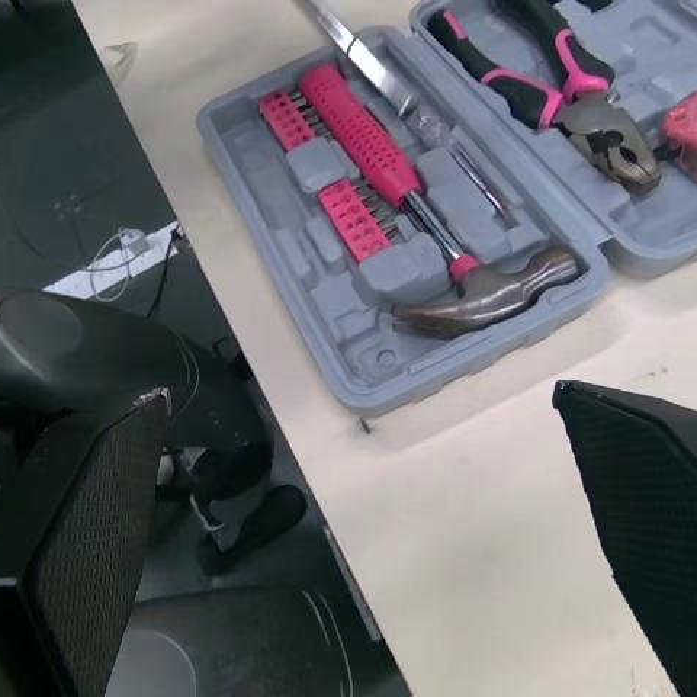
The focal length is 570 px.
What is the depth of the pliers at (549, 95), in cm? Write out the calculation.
True size ≈ 4.6 cm
Opposite edges: (523, 123), (591, 53)
Size in the image = sqrt((591 - 523)^2 + (123 - 53)^2) = 98 px
Depth = focal length * true size / size in the image = 570 * 4.6 / 98 = 26.8 cm
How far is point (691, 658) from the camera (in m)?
0.069
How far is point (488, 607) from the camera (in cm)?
20.1
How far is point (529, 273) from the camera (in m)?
0.229
